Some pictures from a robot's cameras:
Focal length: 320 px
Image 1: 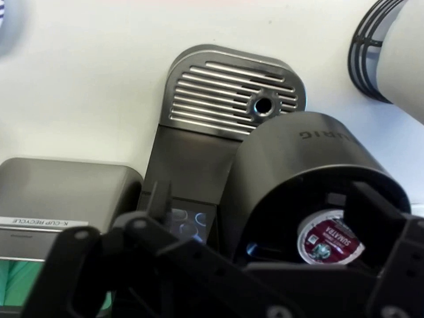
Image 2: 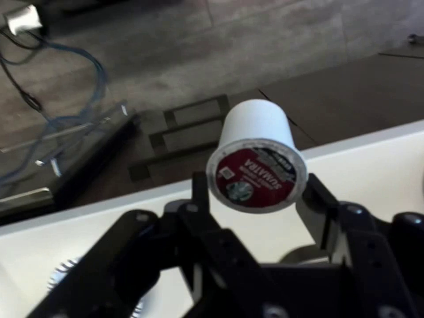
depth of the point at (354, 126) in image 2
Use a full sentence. The camera sees the point at (354, 126) in image 2 at a depth of 0.585 meters.
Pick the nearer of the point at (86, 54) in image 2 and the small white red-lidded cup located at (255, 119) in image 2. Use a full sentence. Looking at the point at (86, 54) in image 2 and the small white red-lidded cup located at (255, 119) in image 2, the camera sits closer to the small white red-lidded cup located at (255, 119) in image 2.
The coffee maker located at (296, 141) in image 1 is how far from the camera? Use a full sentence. The distance from the camera to the coffee maker located at (296, 141) in image 1 comes out to 0.242 meters.
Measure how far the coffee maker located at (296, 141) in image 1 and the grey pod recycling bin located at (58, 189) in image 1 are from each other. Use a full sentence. Going straight from the coffee maker located at (296, 141) in image 1 to the grey pod recycling bin located at (58, 189) in image 1 covers 0.368 meters.
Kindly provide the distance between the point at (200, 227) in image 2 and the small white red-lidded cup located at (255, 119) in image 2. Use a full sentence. As the crow flies, the point at (200, 227) in image 2 to the small white red-lidded cup located at (255, 119) in image 2 is 0.073 meters.
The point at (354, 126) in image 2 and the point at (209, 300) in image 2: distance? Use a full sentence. Between the point at (354, 126) in image 2 and the point at (209, 300) in image 2, the distance is 0.567 meters.
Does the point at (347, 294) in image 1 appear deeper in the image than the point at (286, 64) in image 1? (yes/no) No.
